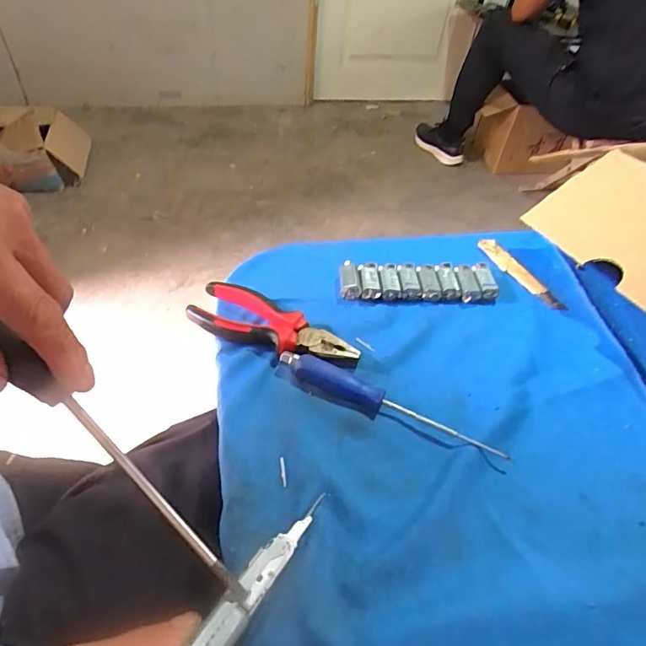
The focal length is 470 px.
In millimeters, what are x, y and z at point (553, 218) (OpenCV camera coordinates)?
(247, -113, 507)

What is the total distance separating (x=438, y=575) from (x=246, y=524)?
0.423 feet

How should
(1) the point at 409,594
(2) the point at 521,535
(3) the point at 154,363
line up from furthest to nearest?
(3) the point at 154,363 → (2) the point at 521,535 → (1) the point at 409,594

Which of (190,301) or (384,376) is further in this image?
(190,301)

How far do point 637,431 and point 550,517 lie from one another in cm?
12.3

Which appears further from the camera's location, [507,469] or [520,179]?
[520,179]

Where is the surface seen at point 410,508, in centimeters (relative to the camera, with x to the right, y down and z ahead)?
(6.1, 12.9, 33.0)

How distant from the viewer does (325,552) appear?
0.999 ft

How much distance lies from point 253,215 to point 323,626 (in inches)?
59.86

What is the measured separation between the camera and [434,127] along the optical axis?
1.922 m

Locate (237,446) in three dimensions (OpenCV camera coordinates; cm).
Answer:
(-6.4, 9.3, 35.5)

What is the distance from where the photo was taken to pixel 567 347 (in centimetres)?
44.4

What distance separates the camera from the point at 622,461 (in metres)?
0.370

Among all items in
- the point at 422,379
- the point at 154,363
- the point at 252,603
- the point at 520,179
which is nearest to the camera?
the point at 252,603

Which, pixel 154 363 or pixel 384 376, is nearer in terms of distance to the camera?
pixel 384 376

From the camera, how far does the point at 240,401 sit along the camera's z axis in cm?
38.1

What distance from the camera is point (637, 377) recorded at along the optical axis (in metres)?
0.429

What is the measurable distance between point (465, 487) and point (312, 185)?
1476 mm

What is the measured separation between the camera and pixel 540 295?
49.5cm

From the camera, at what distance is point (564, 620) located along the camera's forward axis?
11.32 inches

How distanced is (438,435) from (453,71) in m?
2.288

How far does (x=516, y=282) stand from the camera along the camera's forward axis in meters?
0.505

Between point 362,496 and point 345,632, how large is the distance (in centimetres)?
8.2
